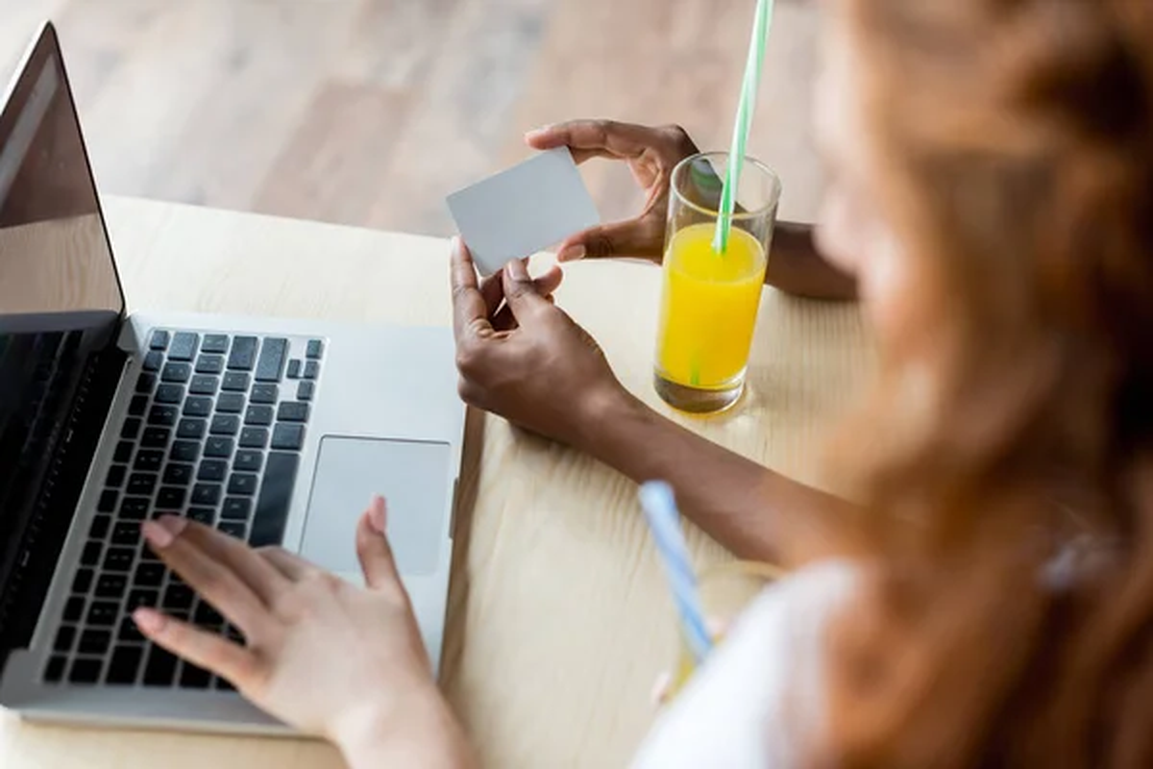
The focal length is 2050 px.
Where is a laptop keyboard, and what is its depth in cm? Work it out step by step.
Position in the image: (195, 473)
Opposite edges: (91, 681), (264, 339)
Apparent span = √((264 - 91)² + (681 - 339)²) = 383 px
True span ≈ 22.1 cm
Distance from the camera = focal length · true span / apparent span = 2050 · 22.1 / 383 = 118.3 cm
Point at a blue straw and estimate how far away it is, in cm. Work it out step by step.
Position in the image: (677, 564)
Opposite edges: (652, 481), (704, 660)
Apparent span = √((704 - 652)² + (660 - 481)²) = 186 px
True span ≈ 8.8 cm
Distance from the camera = focal length · true span / apparent span = 2050 · 8.8 / 186 = 97.0 cm
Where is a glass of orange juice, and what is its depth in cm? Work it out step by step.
Position in the image: (711, 283)
Opposite edges: (694, 412), (727, 154)
Apparent span = √((727 - 694)² + (412 - 154)²) = 260 px
True span ≈ 15.8 cm
Distance from the camera = focal length · true span / apparent span = 2050 · 15.8 / 260 = 124.6 cm
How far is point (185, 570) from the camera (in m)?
1.10
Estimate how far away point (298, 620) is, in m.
1.08
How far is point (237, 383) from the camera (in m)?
1.24
